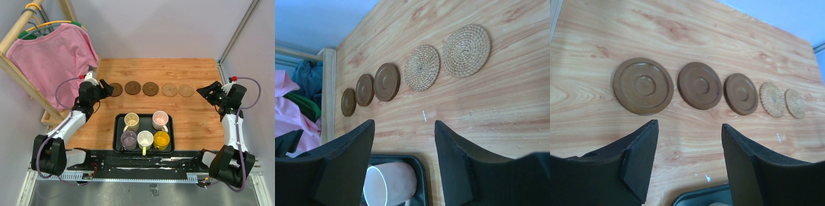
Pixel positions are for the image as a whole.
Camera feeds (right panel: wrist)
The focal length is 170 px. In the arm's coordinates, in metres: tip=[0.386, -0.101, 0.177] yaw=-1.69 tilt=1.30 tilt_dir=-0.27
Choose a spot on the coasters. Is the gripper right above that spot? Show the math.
Coasters: at (700, 85)
Where the gripper would land: (645, 146)
Offset right in the image ≈ 0.101 m
Offset up in the image ≈ 0.140 m
Image right, in the arm's axes = (cos(yaw), sin(yaw)) = (cos(-1.69), sin(-1.69)) = (-0.119, -0.993)
Image up, in the arm's axes = (-sin(yaw), cos(yaw)) = (0.993, -0.119)
Move = offset right × image right + offset up × image up = 0.101 × (-0.119, -0.993) + 0.140 × (0.993, -0.119) = (0.127, -0.117) m
Target = tip + move = (0.386, -0.101) + (0.127, -0.117) = (0.513, -0.218) m
Distance to move = √(0.127² + (-0.117)²) = 0.173 m
Lined up (within 0.02 m)? 0.173 ≥ 0.02, so no
